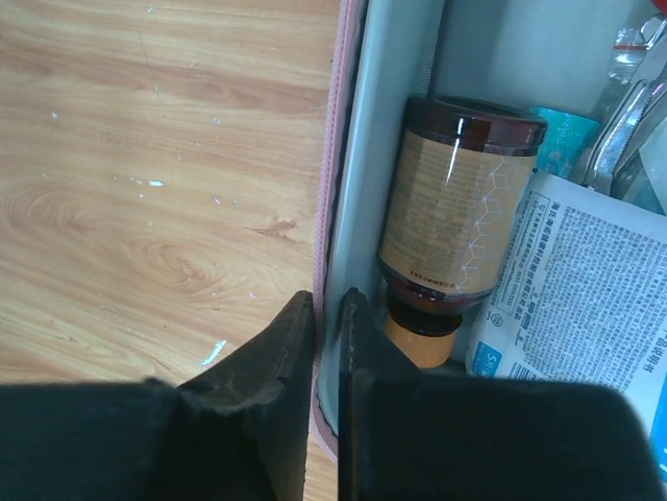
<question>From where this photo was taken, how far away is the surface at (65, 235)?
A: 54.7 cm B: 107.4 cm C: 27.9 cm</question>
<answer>C</answer>
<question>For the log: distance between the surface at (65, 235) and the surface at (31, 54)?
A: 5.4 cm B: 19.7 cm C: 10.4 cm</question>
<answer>C</answer>
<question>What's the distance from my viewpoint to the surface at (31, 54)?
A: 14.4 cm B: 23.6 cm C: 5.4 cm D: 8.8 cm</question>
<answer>B</answer>
